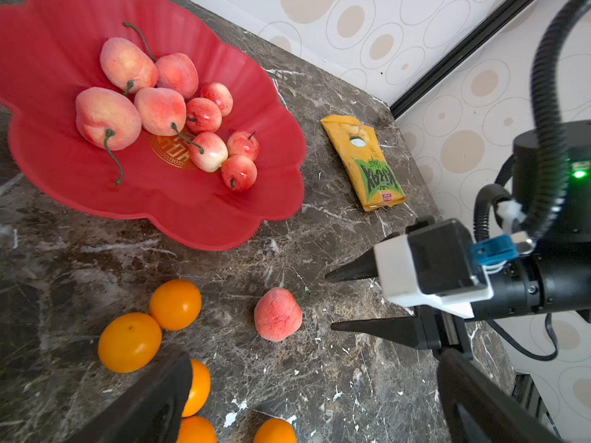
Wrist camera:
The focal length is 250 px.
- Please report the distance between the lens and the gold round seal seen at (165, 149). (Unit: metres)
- About 0.257 metres.
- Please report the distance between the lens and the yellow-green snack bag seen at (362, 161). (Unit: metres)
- About 0.444 metres.
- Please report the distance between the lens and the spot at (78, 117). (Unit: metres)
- About 0.203 metres.
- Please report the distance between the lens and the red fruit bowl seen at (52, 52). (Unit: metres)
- About 0.203 metres.
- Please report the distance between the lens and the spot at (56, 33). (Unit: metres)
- About 0.206 metres.
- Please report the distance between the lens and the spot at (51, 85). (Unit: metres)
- About 0.202 metres.
